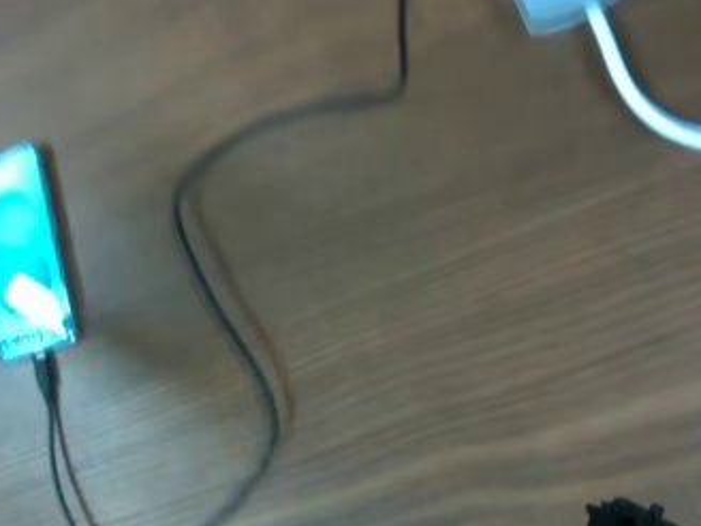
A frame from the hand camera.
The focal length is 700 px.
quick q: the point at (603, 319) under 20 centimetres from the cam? no
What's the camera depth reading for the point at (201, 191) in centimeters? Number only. 44.6
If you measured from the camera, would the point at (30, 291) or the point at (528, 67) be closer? point at (528, 67)
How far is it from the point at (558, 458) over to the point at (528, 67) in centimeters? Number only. 21.5
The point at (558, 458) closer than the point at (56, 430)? yes
